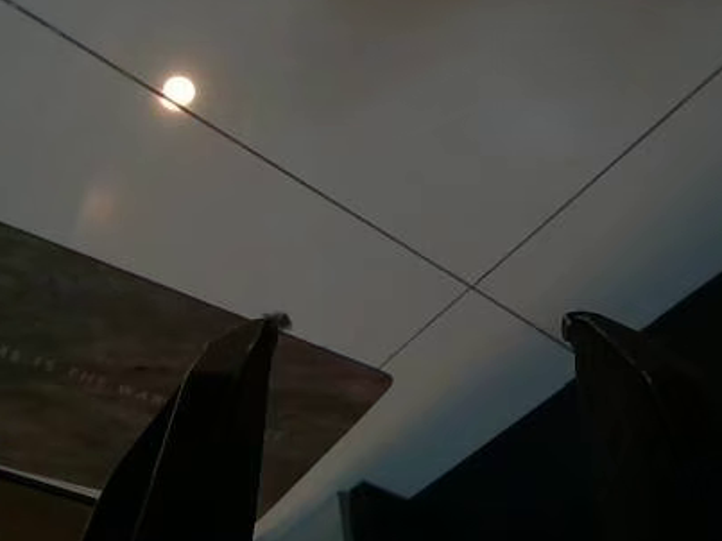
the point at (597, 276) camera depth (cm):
84.2
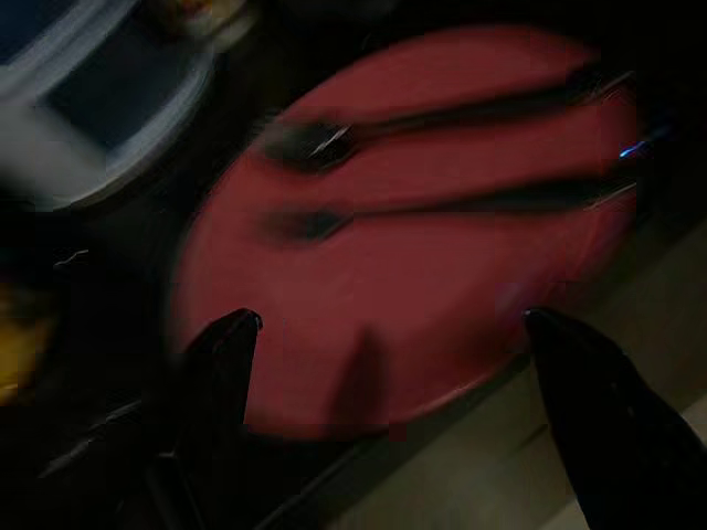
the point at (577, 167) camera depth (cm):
16.9
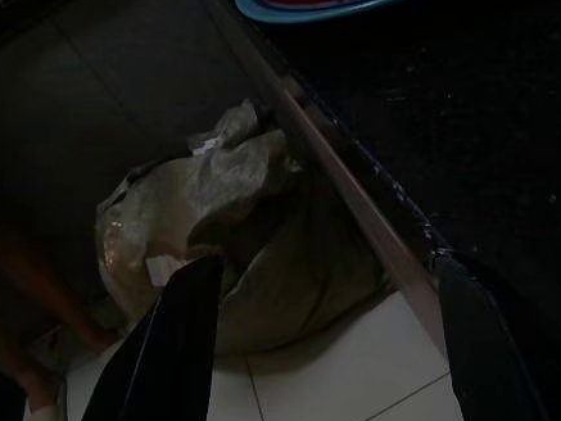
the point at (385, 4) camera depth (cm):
19.0
